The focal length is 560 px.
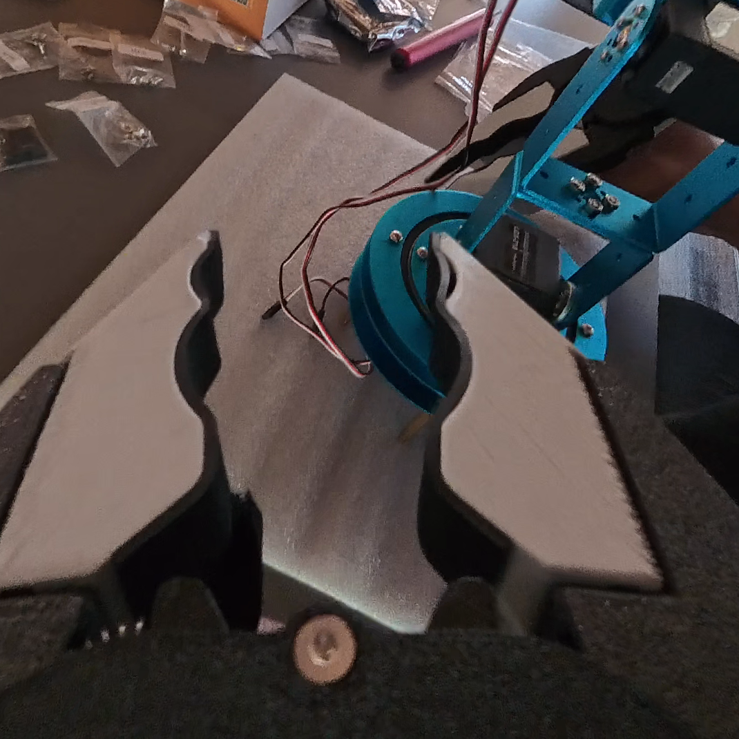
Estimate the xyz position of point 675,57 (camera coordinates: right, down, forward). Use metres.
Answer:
(0.080, -0.084, 0.143)

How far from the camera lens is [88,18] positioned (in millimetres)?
352

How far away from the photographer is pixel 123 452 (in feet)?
0.249

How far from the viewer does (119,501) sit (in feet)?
0.230

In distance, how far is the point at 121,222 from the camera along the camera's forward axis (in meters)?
0.291

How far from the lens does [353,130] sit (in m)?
0.389

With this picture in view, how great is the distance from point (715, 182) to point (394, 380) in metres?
0.137

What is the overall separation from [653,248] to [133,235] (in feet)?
0.818

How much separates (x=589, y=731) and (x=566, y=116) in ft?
0.562

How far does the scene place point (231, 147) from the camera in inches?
13.37

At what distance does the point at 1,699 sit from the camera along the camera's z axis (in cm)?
5.1

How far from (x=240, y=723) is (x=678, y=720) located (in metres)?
0.037

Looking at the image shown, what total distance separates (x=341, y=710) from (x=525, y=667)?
0.056ft

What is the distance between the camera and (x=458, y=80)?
1.549ft

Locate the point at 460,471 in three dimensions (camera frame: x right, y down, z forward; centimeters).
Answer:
(1.1, 1.2, 7.7)

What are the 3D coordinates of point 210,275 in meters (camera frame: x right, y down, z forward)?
(-0.034, -0.021, 0.115)

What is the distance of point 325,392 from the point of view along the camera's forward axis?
0.287 metres
